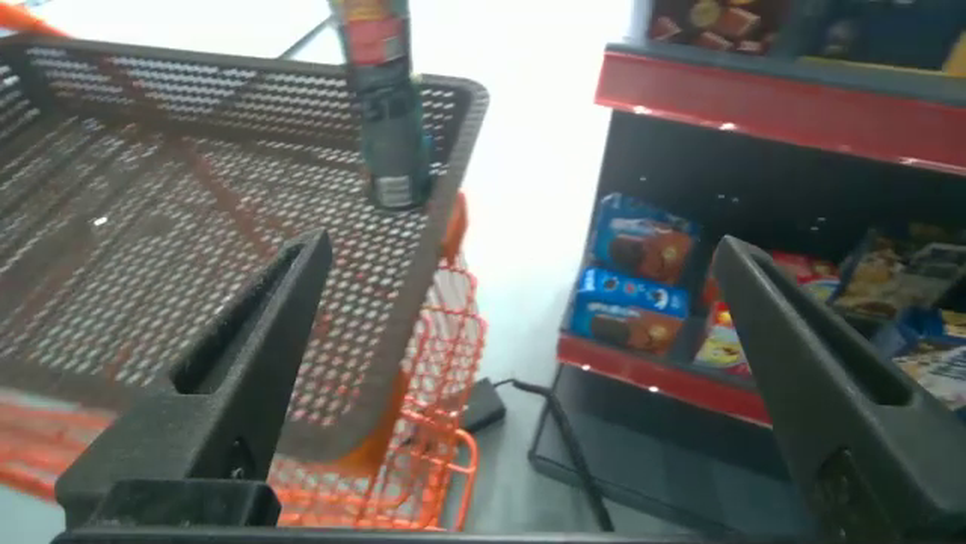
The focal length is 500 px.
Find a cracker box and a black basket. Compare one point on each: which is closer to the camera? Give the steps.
Cracker box: at (628, 309), depth ≈ 59.6 cm
Black basket: at (178, 153), depth ≈ 49.4 cm
Compare the depths: 49.4 < 59.6
Closer: black basket
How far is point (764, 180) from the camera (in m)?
0.654
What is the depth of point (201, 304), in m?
0.382
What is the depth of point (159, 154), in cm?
49.1
